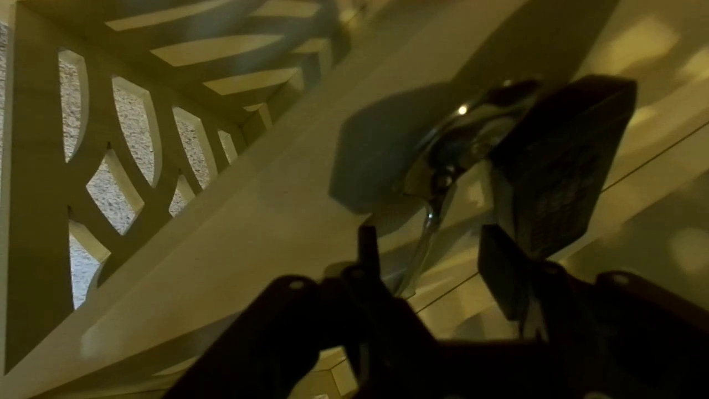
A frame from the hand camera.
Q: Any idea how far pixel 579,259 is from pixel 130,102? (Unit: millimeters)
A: 397
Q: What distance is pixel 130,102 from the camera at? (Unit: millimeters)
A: 377
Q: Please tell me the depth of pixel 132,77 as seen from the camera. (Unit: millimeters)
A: 388
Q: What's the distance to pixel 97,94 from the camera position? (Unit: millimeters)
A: 332
